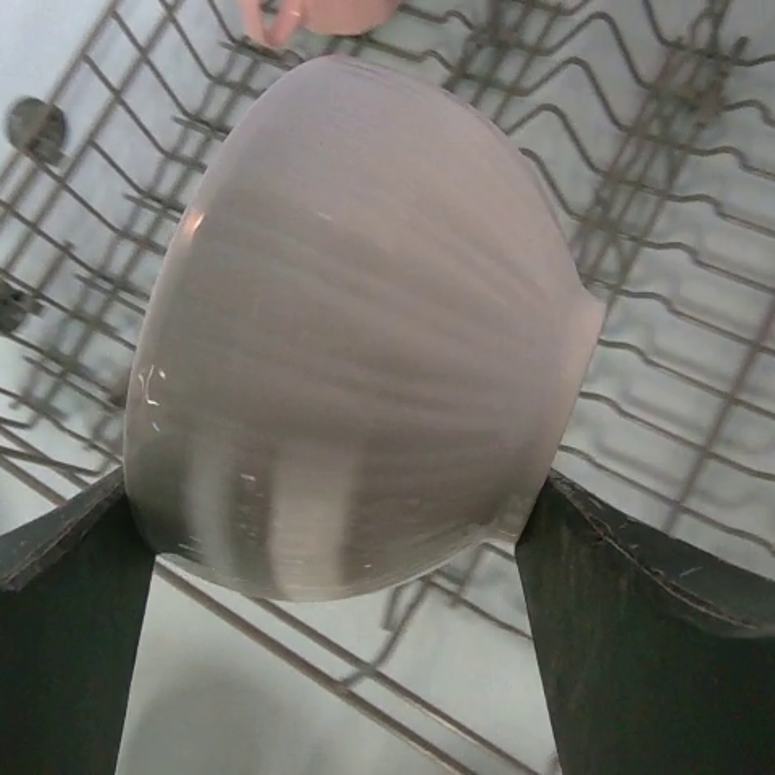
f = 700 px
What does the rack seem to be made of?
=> The rack seems to be made of metal wire.
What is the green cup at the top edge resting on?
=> It's pink, not green, and it's on the wire rack.
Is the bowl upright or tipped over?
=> The bowl is tipped on its side between the gripper's fingers.
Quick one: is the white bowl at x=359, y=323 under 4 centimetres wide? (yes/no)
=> no
